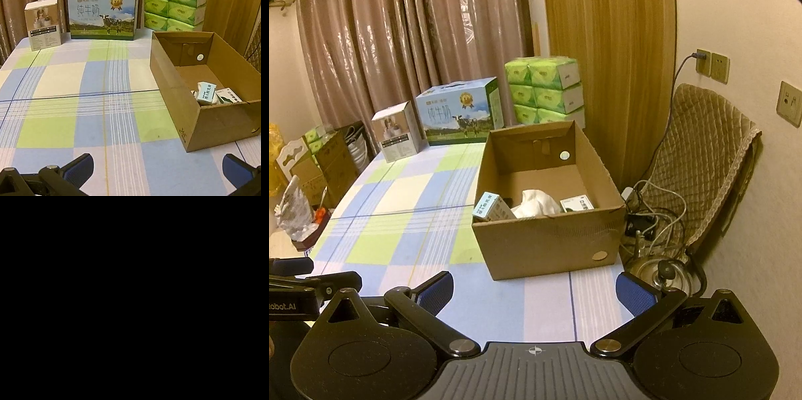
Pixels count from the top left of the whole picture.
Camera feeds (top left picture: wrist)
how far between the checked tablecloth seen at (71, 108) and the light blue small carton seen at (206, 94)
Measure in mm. 343mm.
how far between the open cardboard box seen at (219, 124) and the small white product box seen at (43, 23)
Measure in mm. 711mm.
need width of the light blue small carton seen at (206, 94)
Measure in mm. 31mm.
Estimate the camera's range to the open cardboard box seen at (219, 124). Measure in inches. 14.8in.
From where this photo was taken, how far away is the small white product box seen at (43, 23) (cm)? 61.7cm.
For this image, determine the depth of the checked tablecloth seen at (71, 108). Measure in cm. 48.0cm.
